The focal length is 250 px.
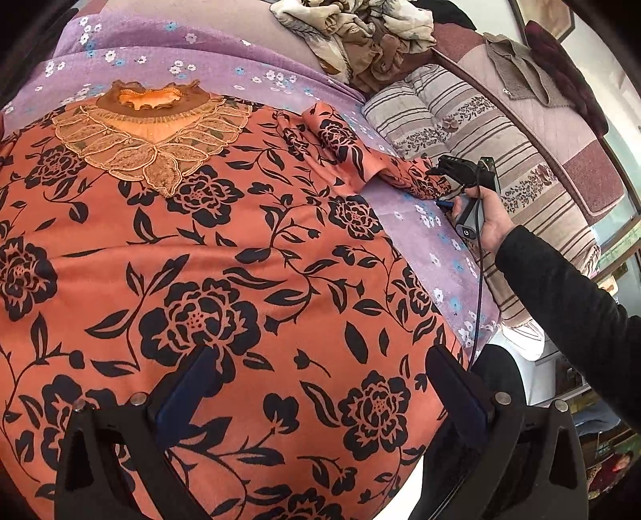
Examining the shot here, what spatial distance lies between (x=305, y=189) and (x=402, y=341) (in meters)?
0.193

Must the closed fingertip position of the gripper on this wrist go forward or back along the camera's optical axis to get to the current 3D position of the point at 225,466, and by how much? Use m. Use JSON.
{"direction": "back", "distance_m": 0.031}

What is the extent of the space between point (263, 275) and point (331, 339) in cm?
7.1

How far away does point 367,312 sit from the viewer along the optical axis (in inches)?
8.55

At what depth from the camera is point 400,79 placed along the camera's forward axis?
22.51 inches

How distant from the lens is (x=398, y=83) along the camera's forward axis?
1.892 ft

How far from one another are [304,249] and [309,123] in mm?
240

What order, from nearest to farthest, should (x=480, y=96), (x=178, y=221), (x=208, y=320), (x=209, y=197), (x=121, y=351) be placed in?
(x=121, y=351) → (x=208, y=320) → (x=178, y=221) → (x=209, y=197) → (x=480, y=96)

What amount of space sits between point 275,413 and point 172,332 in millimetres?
80

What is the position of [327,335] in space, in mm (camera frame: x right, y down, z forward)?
(6, 46, 183)

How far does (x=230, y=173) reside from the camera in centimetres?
22.0

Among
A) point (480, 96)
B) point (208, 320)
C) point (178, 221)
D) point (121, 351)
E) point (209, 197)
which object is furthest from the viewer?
point (480, 96)

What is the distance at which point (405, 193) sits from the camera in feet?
1.413

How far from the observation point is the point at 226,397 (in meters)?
0.124

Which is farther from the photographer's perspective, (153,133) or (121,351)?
(153,133)

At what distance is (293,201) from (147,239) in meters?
0.147

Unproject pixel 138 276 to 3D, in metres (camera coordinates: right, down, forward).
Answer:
(-0.117, 0.001, 0.127)

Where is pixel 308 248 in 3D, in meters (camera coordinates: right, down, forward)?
(-0.010, -0.024, 0.219)

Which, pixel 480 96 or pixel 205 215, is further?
pixel 480 96

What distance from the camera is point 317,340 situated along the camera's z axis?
17.7 centimetres

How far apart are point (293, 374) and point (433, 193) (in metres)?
0.509

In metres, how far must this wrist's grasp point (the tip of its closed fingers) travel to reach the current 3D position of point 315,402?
0.055

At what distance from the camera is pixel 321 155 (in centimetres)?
31.8

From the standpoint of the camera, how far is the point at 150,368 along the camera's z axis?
10.7 cm

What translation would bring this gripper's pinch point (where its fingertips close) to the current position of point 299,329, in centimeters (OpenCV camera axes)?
(-1.4, 0.4, 4.3)

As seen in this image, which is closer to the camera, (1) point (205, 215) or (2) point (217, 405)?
(2) point (217, 405)

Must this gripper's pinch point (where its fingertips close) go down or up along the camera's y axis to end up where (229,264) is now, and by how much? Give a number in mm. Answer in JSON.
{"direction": "up", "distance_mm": 43}
